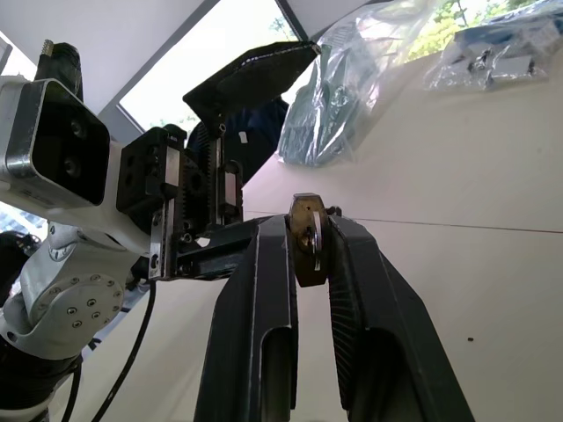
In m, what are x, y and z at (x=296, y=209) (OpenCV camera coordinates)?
(0.005, 0.000, 0.101)

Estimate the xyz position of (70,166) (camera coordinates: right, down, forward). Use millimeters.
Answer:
(-79, -17, 132)

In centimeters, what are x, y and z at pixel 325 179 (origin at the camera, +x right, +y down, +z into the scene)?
(6.6, -4.2, 47.2)

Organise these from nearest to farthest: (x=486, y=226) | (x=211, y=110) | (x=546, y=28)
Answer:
(x=211, y=110) → (x=486, y=226) → (x=546, y=28)

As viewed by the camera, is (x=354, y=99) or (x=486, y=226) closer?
(x=486, y=226)

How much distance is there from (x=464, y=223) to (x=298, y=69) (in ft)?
0.633

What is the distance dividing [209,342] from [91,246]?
162mm

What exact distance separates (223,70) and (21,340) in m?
0.186

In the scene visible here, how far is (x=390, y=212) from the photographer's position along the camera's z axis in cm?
33.6

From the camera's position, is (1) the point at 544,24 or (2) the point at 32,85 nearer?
(2) the point at 32,85

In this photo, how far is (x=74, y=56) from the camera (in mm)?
148

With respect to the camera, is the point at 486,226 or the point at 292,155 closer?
the point at 486,226

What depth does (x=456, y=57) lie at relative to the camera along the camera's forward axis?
405mm

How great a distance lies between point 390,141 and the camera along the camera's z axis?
43.0 centimetres

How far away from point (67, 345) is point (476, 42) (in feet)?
1.591

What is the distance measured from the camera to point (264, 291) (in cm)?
6.5

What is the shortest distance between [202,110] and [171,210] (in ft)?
0.175

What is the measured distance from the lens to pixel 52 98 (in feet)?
0.410

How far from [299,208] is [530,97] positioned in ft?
1.103

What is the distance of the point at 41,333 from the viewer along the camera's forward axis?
196 mm

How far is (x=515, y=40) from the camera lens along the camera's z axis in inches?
14.03

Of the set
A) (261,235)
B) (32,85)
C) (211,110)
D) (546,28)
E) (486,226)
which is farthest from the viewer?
(546,28)

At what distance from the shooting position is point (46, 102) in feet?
0.400
